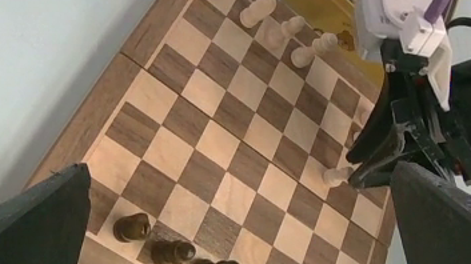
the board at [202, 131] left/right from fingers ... 3.1cm to the left
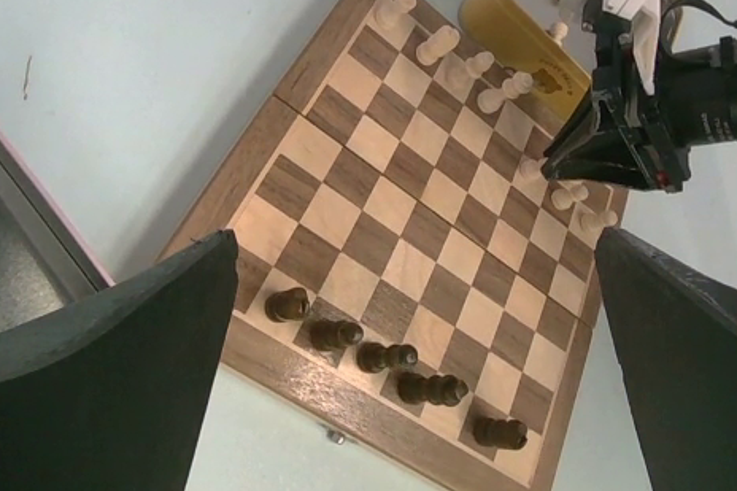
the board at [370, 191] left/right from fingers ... 3.0cm to the left
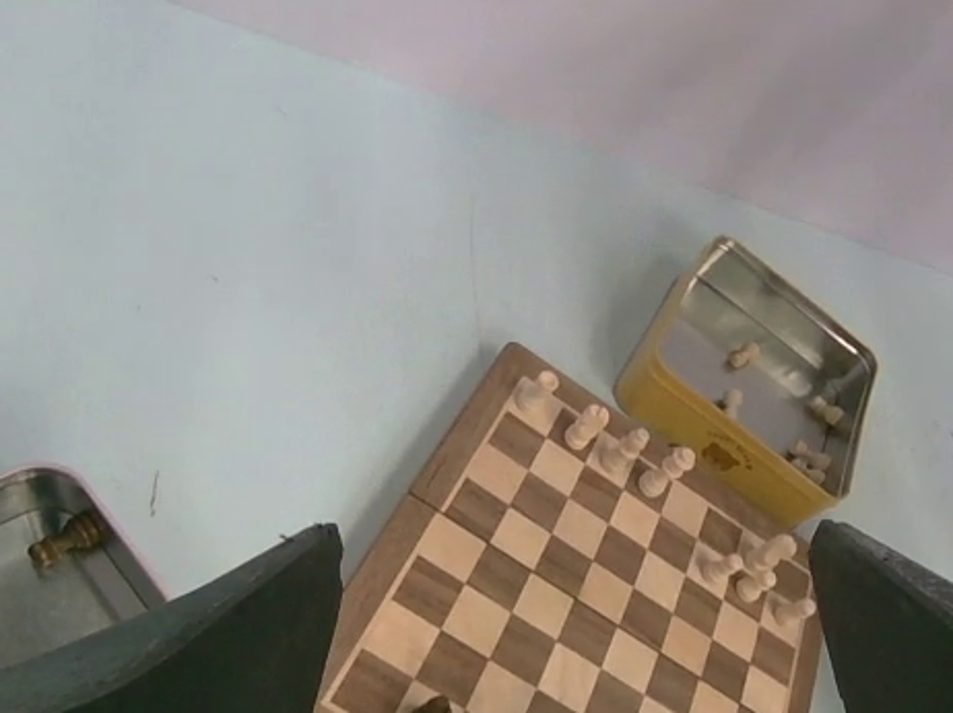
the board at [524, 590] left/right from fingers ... 3.1cm to the left
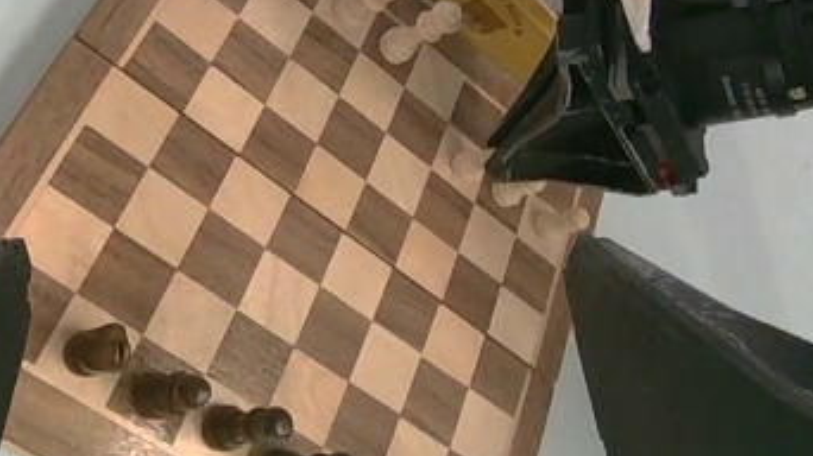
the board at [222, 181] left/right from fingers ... 3.3cm to the left
